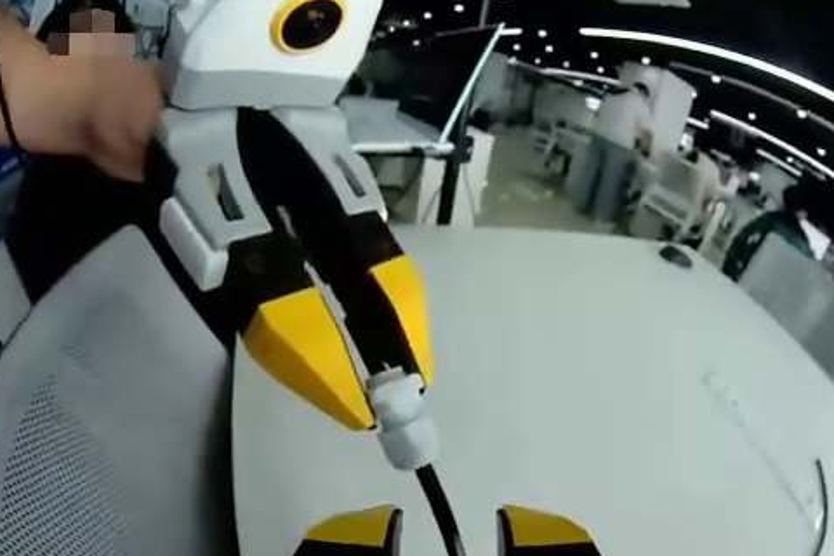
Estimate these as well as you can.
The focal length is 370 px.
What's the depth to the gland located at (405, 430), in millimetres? The gland located at (405, 430) sits about 114 mm away.
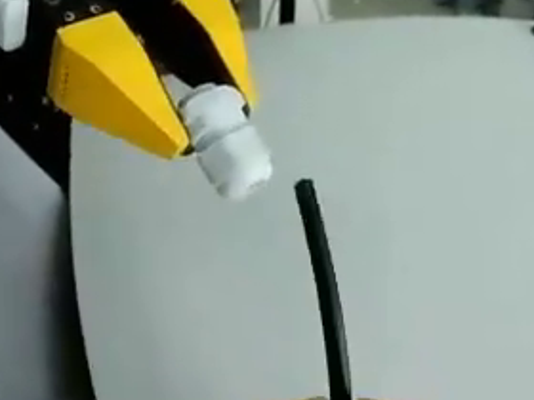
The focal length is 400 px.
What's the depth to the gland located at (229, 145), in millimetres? The gland located at (229, 145) sits about 108 mm away.
